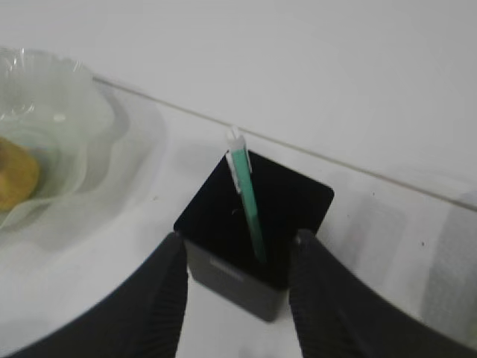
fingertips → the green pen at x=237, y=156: 11.4 cm.
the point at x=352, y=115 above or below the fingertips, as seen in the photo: Above.
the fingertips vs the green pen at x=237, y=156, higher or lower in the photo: Lower.
